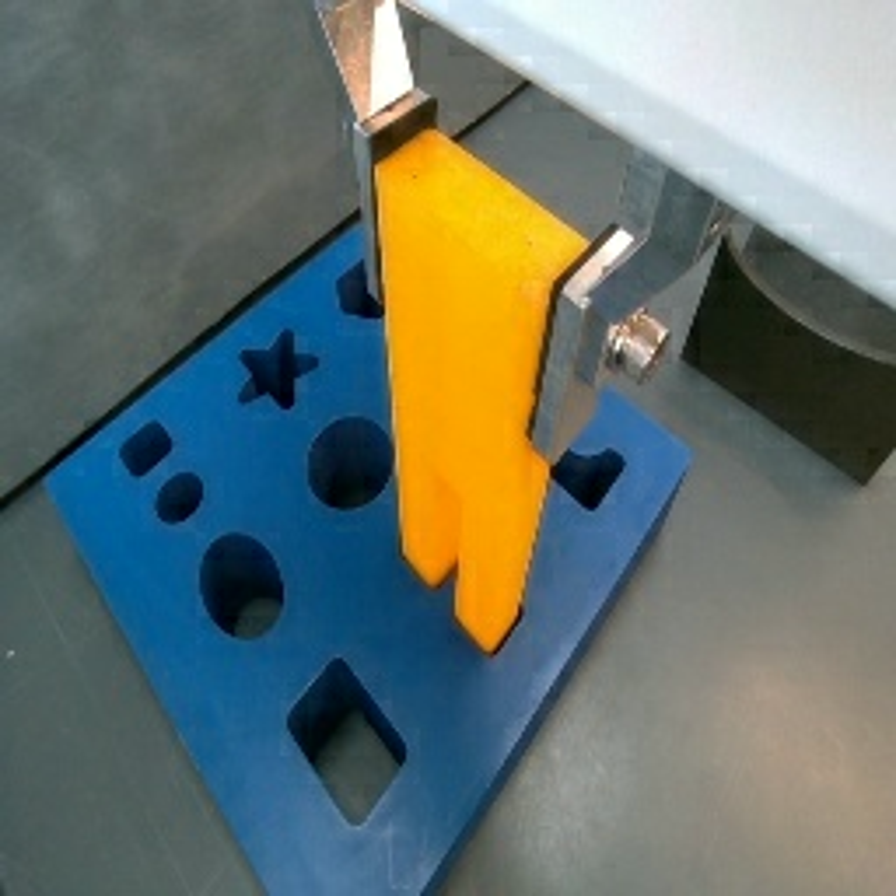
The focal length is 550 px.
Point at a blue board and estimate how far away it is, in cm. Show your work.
Pixel: (253, 484)
Edges: (104, 430), (543, 705)
Apparent size = √((543 − 104)² + (705 − 430)²) = 518 px
Actual size ≈ 23.3 cm
Distance from the camera = focal length × actual size / apparent size = 550 × 23.3 / 518 = 24.7 cm
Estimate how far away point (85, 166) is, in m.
0.334
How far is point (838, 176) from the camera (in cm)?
6.1
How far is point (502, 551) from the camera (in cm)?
17.5
